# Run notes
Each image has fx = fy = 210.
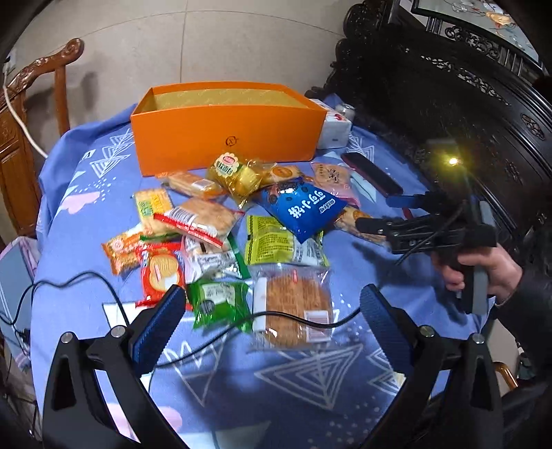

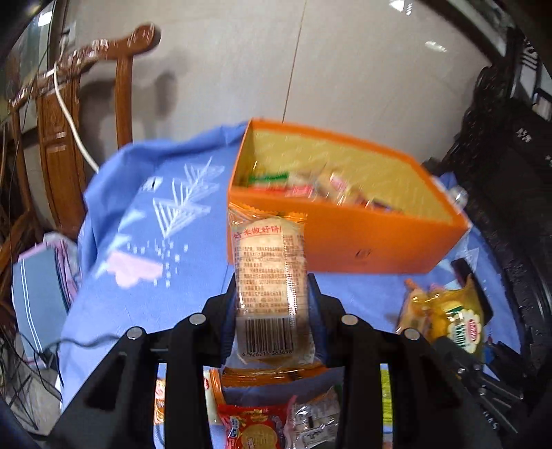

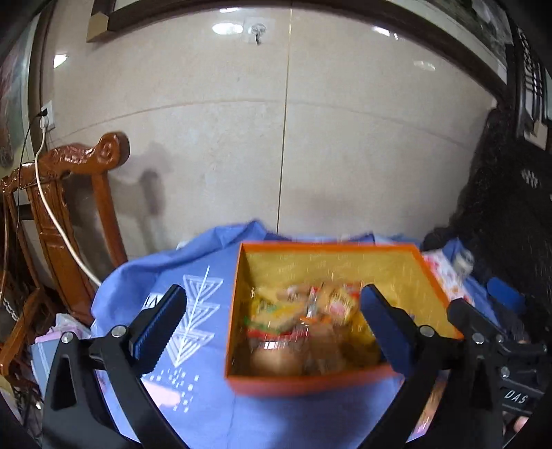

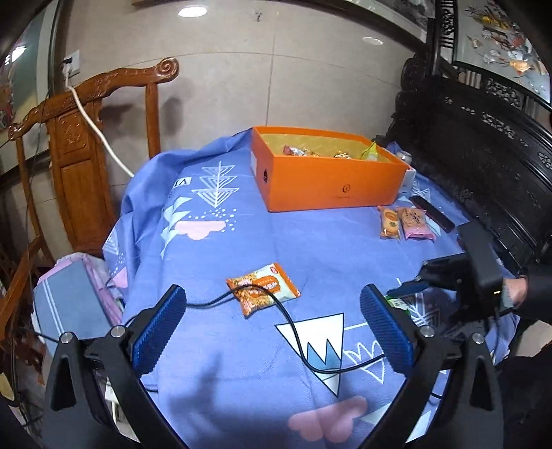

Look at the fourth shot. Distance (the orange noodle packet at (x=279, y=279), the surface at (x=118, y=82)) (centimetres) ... 55.7
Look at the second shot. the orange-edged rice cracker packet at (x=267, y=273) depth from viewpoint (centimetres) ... 10.5
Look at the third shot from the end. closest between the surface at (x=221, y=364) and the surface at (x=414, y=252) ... surface at (x=221, y=364)
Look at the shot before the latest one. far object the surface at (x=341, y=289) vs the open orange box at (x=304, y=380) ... surface at (x=341, y=289)
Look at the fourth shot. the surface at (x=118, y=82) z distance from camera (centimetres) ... 31.1
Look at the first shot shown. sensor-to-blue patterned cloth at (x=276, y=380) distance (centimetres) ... 15.9
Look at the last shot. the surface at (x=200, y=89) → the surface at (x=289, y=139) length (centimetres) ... 30.6
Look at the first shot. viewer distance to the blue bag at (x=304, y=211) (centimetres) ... 26.0
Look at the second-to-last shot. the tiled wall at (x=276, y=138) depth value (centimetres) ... 37.4
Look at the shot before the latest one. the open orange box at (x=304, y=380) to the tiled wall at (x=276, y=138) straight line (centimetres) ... 37.8
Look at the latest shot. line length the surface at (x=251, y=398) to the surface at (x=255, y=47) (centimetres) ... 74.8
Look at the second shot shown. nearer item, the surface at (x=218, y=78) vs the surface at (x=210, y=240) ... surface at (x=210, y=240)
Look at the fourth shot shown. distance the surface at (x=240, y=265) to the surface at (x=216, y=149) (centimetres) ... 42.2
